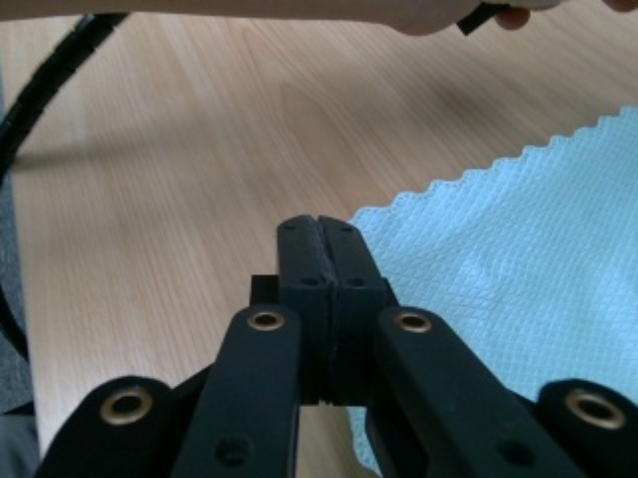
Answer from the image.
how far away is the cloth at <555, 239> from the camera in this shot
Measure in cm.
About 19 cm from the camera.

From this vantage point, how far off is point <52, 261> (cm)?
It's about 16 cm away.

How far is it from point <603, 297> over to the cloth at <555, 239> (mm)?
Close to 28 mm.

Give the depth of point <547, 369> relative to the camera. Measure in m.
About 0.15 m from the camera.

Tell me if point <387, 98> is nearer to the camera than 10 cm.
nope

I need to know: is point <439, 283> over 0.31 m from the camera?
nope

